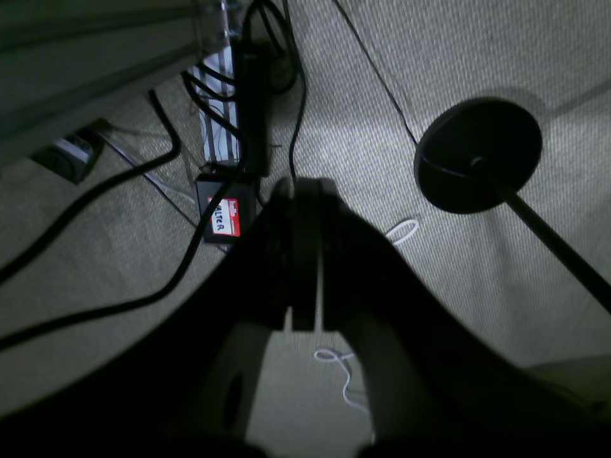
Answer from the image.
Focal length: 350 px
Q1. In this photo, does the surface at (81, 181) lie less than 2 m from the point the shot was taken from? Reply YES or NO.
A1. YES

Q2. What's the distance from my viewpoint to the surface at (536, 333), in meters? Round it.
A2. 0.92

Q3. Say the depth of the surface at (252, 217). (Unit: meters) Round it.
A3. 0.61

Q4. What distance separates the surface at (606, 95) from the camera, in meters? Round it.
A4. 0.58

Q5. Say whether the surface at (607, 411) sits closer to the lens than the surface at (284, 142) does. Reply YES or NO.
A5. NO

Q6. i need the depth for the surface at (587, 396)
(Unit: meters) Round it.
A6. 1.08

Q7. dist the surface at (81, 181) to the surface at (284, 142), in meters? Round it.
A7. 0.39

